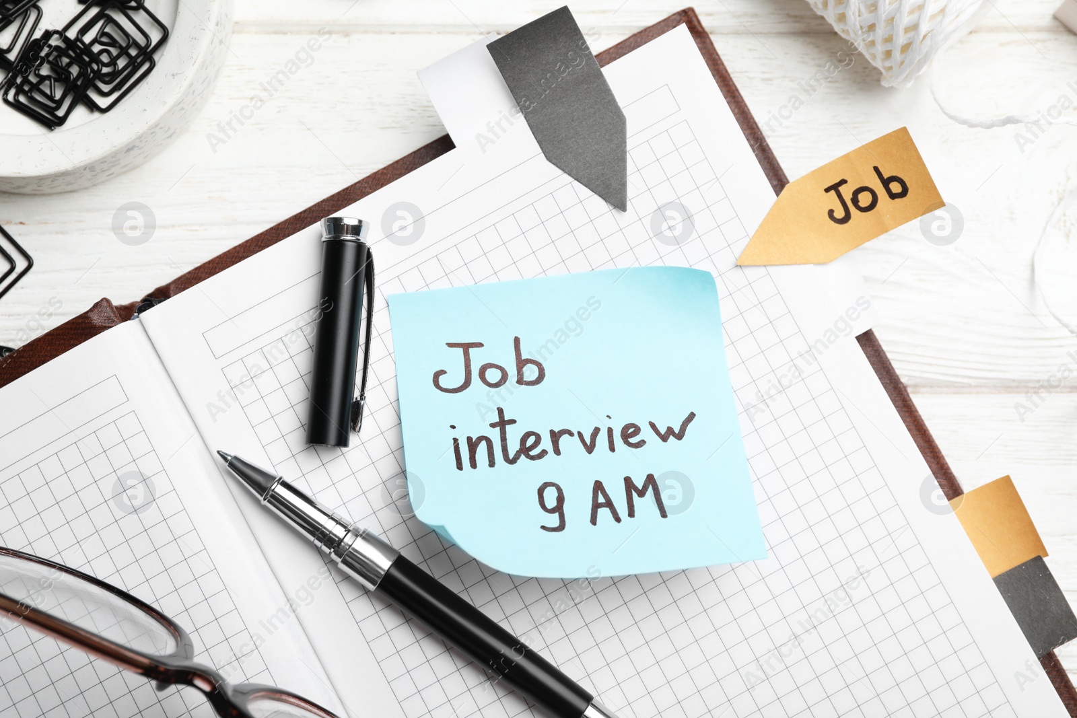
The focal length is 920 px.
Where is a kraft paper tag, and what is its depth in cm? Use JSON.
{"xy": [845, 204], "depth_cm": 21.9}
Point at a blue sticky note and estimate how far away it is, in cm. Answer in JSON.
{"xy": [576, 422], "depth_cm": 21.0}
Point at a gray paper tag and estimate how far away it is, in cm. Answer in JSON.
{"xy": [567, 103], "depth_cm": 21.9}
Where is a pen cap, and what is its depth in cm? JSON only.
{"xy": [339, 330], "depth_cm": 20.7}
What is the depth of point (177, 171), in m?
0.233
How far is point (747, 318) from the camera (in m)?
0.217
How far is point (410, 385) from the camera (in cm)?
21.1
